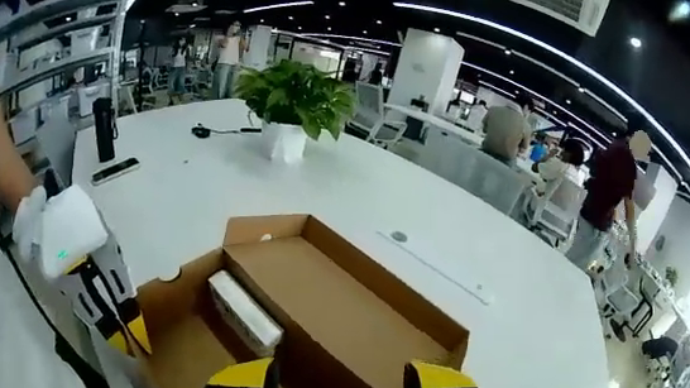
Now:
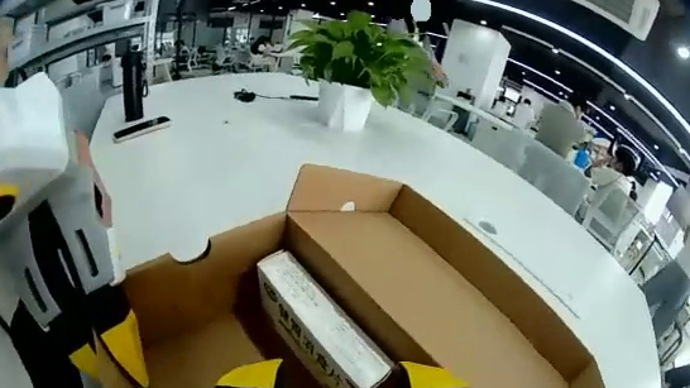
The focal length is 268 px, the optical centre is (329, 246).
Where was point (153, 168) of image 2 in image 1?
[131, 209]
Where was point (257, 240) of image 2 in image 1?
[207, 265]
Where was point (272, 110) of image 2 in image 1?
[224, 146]
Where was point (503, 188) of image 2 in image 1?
[430, 198]
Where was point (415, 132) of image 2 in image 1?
[351, 154]
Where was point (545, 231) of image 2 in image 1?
[466, 233]
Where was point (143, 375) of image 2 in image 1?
[149, 347]
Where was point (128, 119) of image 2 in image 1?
[102, 160]
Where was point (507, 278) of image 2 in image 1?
[384, 278]
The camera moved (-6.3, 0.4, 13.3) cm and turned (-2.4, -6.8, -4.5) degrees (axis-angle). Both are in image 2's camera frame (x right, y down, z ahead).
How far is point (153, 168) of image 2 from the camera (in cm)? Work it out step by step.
Match in image 1: (131, 209)
Lens distortion: too large to triangulate
Estimated depth: about 40.4 cm
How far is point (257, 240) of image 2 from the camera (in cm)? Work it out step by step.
Match in image 1: (207, 265)
Lens distortion: too large to triangulate
Estimated depth: about 20.0 cm
